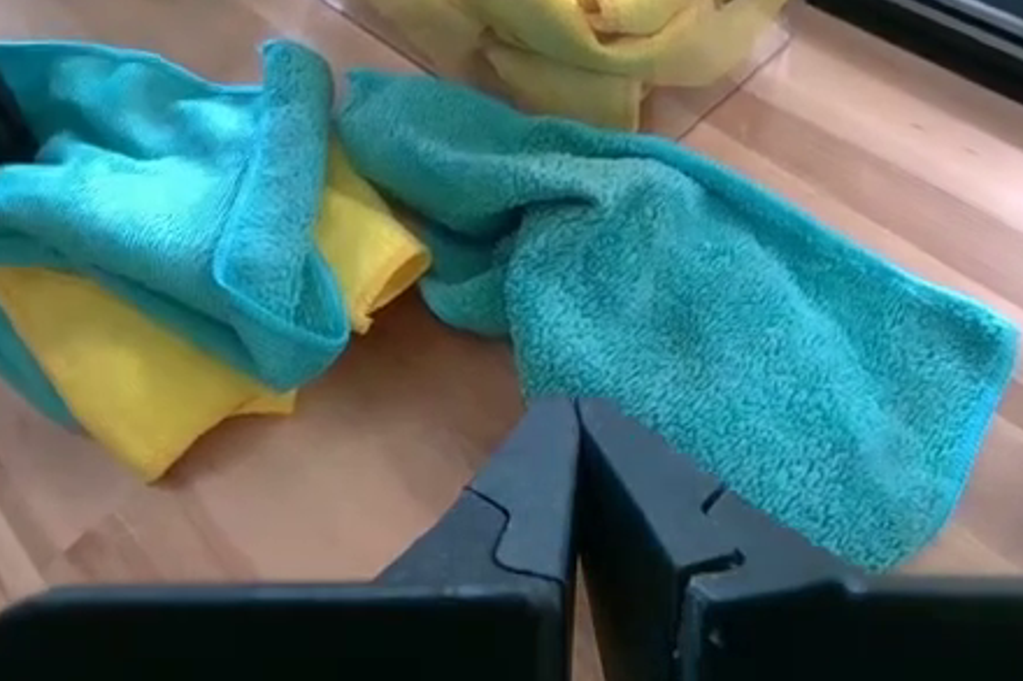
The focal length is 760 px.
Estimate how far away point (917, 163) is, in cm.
31.8
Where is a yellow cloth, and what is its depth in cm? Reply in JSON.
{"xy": [147, 389], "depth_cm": 26.3}
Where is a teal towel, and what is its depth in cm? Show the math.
Pixel: (684, 305)
Opposite edges: (341, 136), (972, 459)
Span in the image = √((972 - 341)² + (459 - 136)²) = 709 px
Physical span ≈ 25.5 cm
Depth = focal length · physical span / span in the image = 760 · 25.5 / 709 = 27.3 cm
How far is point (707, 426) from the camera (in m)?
0.225
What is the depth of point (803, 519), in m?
0.219
